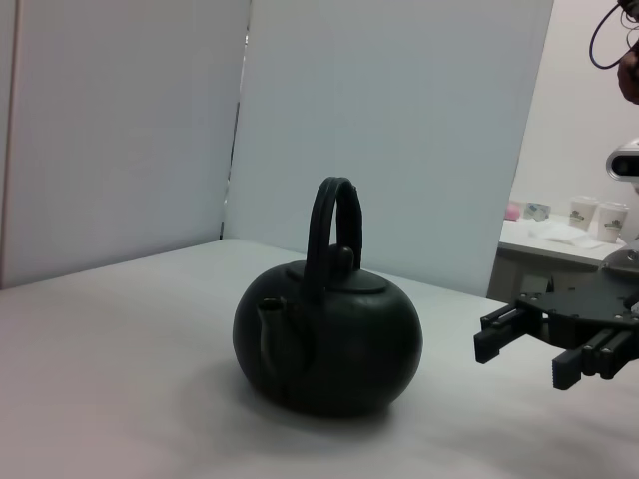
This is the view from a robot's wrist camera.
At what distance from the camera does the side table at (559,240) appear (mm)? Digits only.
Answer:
1678
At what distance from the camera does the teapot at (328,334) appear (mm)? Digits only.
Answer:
372
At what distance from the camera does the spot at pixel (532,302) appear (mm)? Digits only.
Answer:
396
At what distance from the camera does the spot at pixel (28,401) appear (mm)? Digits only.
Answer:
372
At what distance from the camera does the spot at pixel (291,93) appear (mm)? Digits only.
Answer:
868
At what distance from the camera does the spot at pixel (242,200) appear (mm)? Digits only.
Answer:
922
